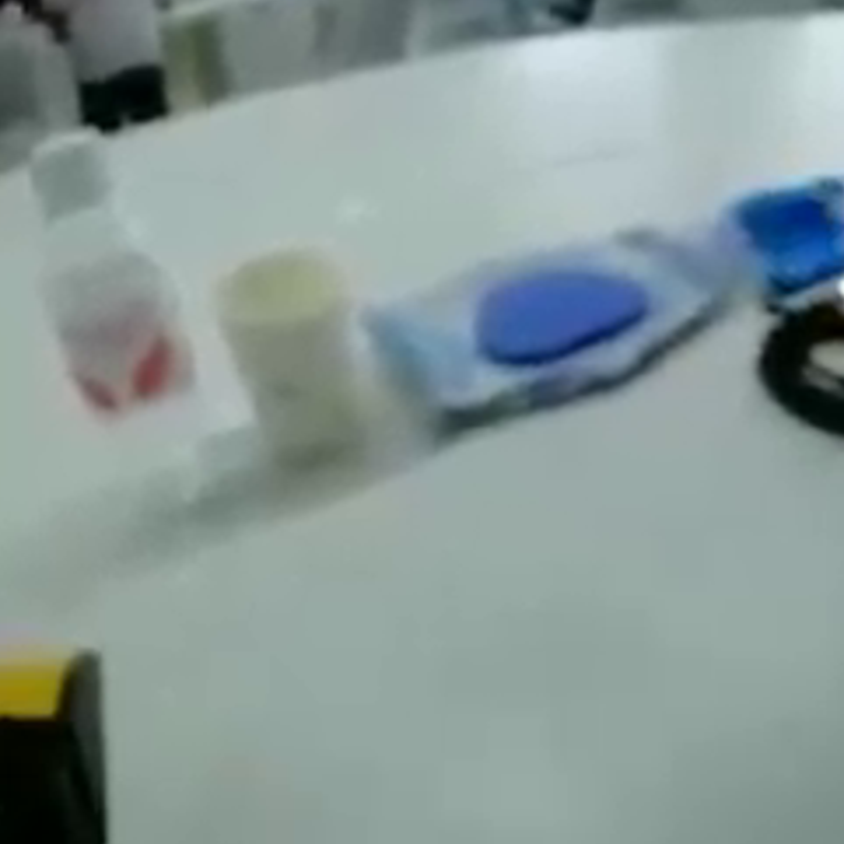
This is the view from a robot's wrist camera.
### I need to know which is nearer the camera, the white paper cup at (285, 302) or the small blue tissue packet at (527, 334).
The white paper cup.

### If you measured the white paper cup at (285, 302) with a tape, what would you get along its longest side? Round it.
10 cm.

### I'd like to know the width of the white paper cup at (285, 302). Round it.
5 cm.

